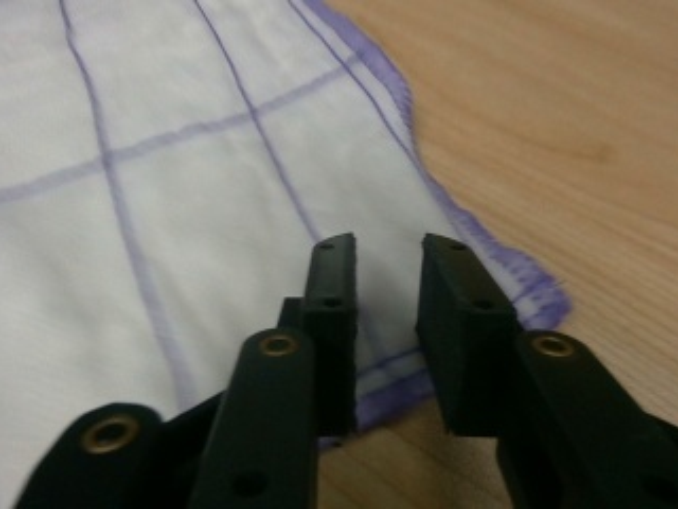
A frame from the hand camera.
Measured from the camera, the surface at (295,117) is 14.7 centimeters away.
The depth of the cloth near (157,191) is 13.3 centimeters.
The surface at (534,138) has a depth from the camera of 14.2 centimeters.
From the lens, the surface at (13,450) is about 10.3 centimeters away.
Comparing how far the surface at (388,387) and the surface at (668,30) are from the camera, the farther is the surface at (668,30).
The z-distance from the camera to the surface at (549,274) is 12.1 centimeters.
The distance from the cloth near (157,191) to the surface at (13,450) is 7.2 centimeters.
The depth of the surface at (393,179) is 13.5 centimeters.
